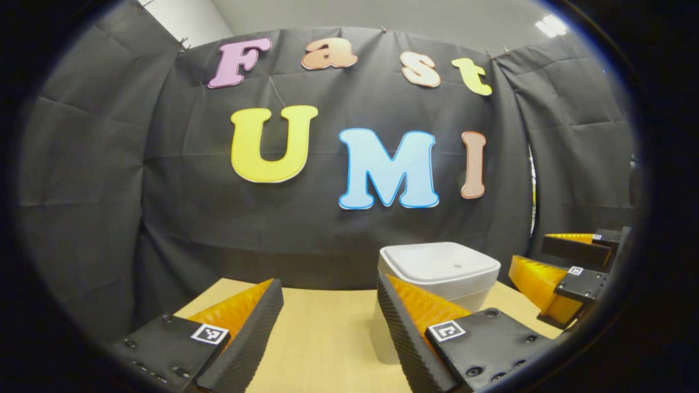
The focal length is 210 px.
Is point column 495, row 188 nearer than 120 centimeters to the camera or not?
A. Yes
B. No
A
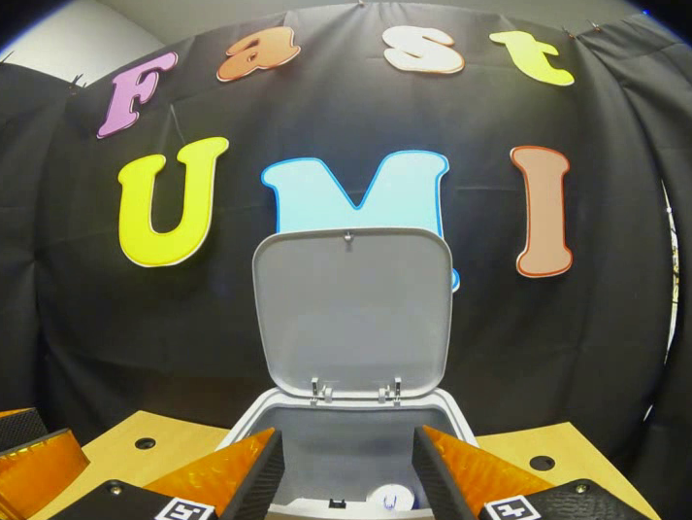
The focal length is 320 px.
Is point column 519, row 281 nearer than 81 centimeters to the camera or not?
A. Yes
B. No
A
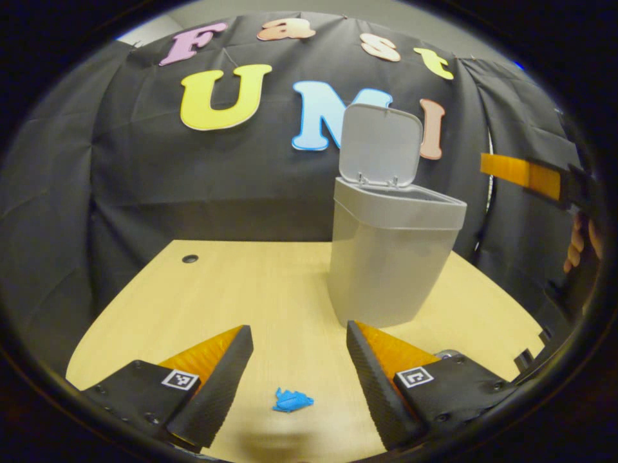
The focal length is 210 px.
Is point column 264, row 116 nearer than 100 centimeters to the camera or not?
A. Yes
B. No
A
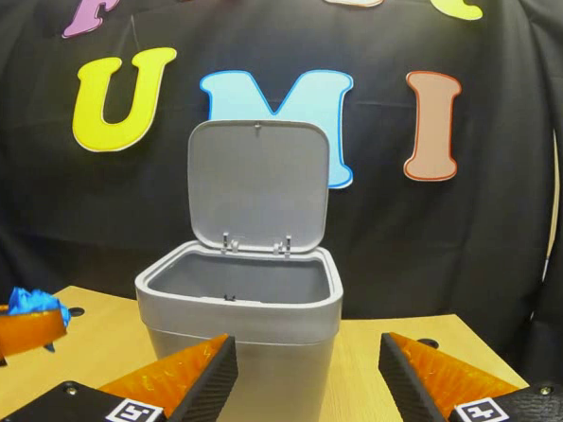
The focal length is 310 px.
Is point column 261, row 374 nearer than 48 centimeters to the camera or not?
A. Yes
B. No
A
